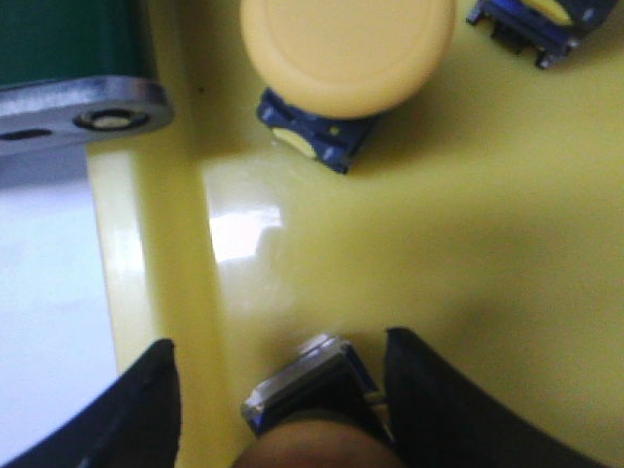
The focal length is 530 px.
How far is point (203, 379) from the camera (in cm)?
15.7
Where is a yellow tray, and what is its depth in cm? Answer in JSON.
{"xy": [469, 231], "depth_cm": 16.7}
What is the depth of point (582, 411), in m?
0.162
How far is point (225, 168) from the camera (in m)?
0.174
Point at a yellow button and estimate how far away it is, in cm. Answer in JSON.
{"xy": [345, 52], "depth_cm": 9.4}
